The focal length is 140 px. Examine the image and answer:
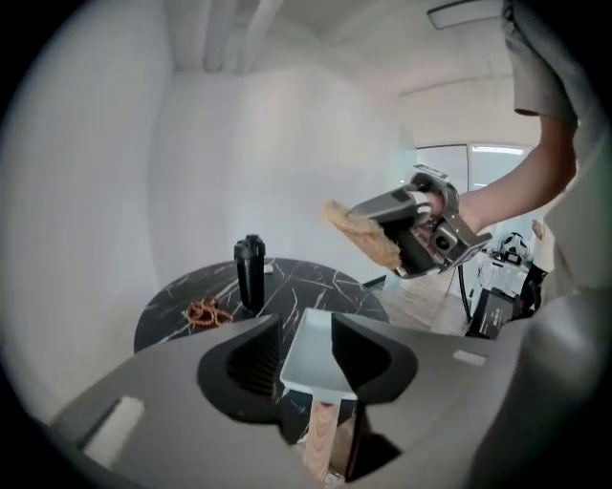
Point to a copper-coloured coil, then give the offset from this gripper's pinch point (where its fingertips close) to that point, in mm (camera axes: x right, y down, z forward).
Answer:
[207,311], offset (-289, 139, 234)

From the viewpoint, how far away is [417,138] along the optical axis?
1810 mm

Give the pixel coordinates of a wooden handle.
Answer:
[319,441]

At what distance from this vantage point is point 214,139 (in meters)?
0.705

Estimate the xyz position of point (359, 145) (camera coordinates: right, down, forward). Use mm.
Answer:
(541, -1004, 1244)

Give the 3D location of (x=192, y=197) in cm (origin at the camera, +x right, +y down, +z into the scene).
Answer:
(-69.0, -29.1, 72.9)

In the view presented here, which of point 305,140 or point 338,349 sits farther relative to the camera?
point 305,140

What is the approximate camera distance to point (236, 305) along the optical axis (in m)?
0.407

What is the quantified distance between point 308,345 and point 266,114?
1.303m

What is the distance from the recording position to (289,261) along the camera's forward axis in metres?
0.817

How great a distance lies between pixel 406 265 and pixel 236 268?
693 millimetres

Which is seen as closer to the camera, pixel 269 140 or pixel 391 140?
pixel 269 140

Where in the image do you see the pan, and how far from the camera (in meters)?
(312, 360), 0.245 meters

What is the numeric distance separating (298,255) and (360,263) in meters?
0.817

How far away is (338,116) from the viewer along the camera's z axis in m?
1.068

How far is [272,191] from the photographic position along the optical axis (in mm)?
961

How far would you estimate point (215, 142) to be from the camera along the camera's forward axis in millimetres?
714

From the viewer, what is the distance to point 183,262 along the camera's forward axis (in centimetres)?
76.4

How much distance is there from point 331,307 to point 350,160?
1.323 metres

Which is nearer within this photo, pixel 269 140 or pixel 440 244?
pixel 440 244

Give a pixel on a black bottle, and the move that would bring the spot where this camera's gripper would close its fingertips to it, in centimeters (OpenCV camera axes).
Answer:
(249, 271), offset (-15.9, 2.0, 25.9)
